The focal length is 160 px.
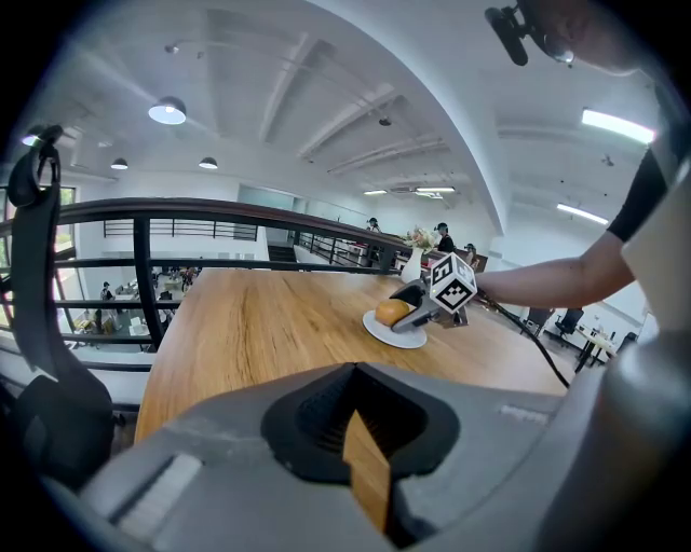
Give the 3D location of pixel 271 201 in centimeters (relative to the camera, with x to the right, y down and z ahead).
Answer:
(-285.7, -289.4, 534.0)

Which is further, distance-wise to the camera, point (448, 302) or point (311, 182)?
point (311, 182)

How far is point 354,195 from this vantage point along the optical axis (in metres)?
6.003

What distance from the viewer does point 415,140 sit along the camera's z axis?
2.680m

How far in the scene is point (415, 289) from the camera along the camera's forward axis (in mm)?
382

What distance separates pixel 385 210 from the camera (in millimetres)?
5630

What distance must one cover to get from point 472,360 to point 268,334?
422 millimetres

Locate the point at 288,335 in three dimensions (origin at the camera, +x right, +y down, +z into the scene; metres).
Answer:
(-0.105, 0.098, 0.265)

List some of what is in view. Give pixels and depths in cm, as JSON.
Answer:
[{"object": "bun", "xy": [394, 312], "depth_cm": 34.5}]

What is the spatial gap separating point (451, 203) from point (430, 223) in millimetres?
922

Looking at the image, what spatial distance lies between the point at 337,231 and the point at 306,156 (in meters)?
5.868

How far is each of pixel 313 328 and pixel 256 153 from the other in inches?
252.07

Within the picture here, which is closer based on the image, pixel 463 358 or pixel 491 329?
pixel 463 358

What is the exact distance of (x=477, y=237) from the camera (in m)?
3.833

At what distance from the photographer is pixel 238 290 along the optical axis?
361 millimetres

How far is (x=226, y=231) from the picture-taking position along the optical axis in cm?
461.2

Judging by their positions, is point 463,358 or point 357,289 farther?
point 357,289

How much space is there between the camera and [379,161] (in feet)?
13.233
